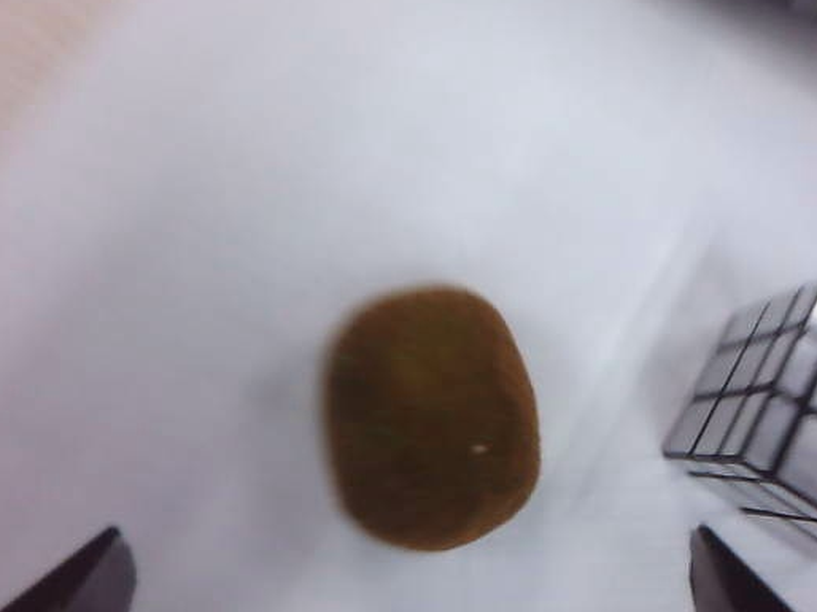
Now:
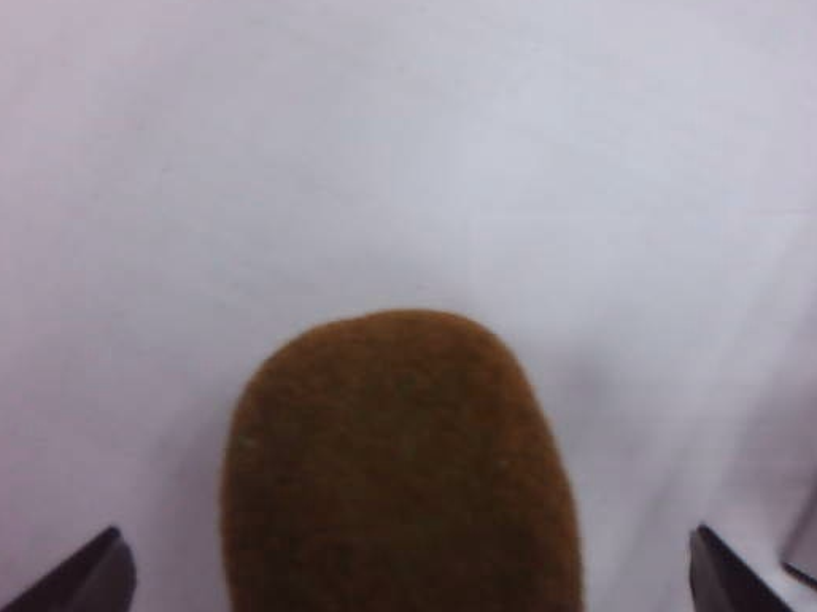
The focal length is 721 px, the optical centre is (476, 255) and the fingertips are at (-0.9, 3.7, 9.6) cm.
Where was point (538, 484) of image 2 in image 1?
[517, 378]
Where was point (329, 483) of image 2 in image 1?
[399, 374]
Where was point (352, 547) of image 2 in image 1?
[414, 407]
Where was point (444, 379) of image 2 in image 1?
[464, 319]
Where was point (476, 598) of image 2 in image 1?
[485, 432]
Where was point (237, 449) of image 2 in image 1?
[337, 363]
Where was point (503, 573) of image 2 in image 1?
[500, 420]
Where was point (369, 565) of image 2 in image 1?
[425, 415]
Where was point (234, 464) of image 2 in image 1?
[334, 372]
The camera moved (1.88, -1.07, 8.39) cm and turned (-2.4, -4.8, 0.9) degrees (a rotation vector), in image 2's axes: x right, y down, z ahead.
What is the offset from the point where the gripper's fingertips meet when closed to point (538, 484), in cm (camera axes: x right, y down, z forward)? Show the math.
Match in image 1: (517, 378)
Lens distortion: small
Without the rotation = (517, 378) rotated by (2.4, 4.8, -0.9) degrees = (579, 347)
Parallax in y = 347 - 484 = -137 px
Pixels from centre = 347 - 255 = 92 px
Depth = (focal length × move down - pixels from centre × move ahead) / parallax = (721 × (-1.07) - 92 × 8.39) / (-137) = (-771.47 - 771.88) / (-137) = -1543.35 / (-137) = 11.3 cm
Right of the camera = (x - centre x) × depth / focal length = (538 - 476) × 11.3 / 721 = 1.0 cm
Down from the camera = (y - centre y) × depth / focal length = (484 - 255) × 11.3 / 721 = 3.6 cm
From the fingertips = (right, down, depth) - fingertips = (1.0, 3.6, 11.3) - (-0.9, 3.7, 9.6) = (1.9, -0.1, 1.7) cm
Would the fingertips close on that exact spot? no
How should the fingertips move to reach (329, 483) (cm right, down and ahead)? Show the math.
Match in image 1: (399, 374)
Lens distortion: small
Without the rotation = (399, 374) rotated by (2.4, 4.8, -0.9) degrees = (462, 343)
Parallax in y = 343 - 483 = -140 px
Pixels from centre = 343 - 255 = 88 px
Depth = (focal length × move down - pixels from centre × move ahead) / parallax = (721 × (-1.07) - 88 × 8.39) / (-140) = (-771.47 - 738.32) / (-140) = -1509.79 / (-140) = 10.8 cm
Right of the camera = (x - centre x) × depth / focal length = (329 - 476) × 10.8 / 721 = -2.2 cm
Down from the camera = (y - centre y) × depth / focal length = (483 - 255) × 10.8 / 721 = 3.4 cm
From the fingertips = (right, down, depth) - fingertips = (-2.2, 3.4, 10.8) - (-0.9, 3.7, 9.6) = (-1.3, -0.3, 1.2) cm
Would the fingertips close on that exact spot? maybe
